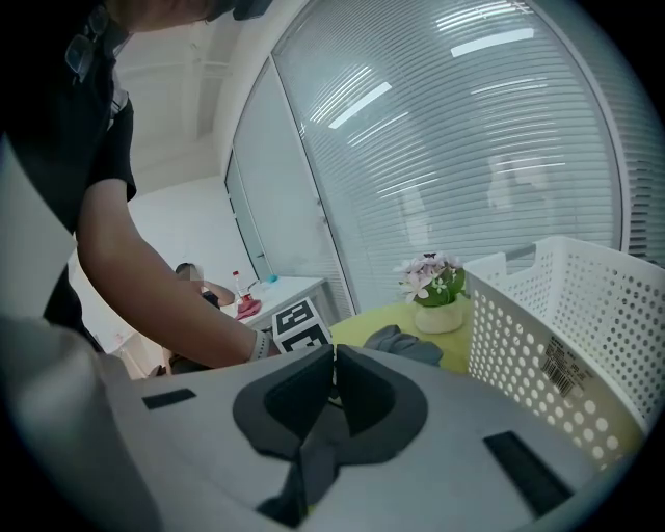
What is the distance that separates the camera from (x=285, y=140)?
0.743 meters

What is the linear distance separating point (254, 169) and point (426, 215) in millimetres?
1340

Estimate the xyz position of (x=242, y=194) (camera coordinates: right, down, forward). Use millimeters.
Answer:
(-1002, -780, 1512)

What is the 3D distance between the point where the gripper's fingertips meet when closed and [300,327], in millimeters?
92

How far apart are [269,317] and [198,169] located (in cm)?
264.6

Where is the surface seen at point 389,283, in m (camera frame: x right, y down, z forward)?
(0.243, 0.078, 0.665)

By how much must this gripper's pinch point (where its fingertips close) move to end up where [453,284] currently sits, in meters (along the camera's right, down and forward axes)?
(0.298, -0.007, 0.220)

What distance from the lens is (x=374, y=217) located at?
0.594 m

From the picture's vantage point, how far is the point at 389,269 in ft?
2.103

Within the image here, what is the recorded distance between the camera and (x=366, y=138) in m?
0.476

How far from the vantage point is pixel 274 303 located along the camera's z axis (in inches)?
30.37

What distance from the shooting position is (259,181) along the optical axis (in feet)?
3.688

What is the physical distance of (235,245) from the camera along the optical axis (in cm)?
213.2

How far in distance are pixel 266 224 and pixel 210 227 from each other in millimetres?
1362

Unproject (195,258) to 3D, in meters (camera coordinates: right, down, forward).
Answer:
(-1.944, -0.102, 1.808)

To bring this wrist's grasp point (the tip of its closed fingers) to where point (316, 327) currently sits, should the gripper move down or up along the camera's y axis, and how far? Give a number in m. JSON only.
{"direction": "down", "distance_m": 0.027}

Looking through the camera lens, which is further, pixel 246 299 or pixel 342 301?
pixel 342 301

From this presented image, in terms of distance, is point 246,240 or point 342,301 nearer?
point 342,301

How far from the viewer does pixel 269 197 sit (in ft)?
3.591

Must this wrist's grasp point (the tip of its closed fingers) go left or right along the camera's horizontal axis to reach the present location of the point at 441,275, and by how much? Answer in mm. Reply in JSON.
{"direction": "right", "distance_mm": 262}

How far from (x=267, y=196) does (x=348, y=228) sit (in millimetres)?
790

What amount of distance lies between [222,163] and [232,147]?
23.58 inches

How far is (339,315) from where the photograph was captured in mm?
1019

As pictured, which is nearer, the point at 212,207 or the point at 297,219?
the point at 297,219

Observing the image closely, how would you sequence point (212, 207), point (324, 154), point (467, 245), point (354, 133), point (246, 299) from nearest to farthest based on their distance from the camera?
point (467, 245)
point (354, 133)
point (324, 154)
point (246, 299)
point (212, 207)

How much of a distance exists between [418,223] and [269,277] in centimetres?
121.1

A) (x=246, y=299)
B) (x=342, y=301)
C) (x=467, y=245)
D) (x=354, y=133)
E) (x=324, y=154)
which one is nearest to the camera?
(x=467, y=245)
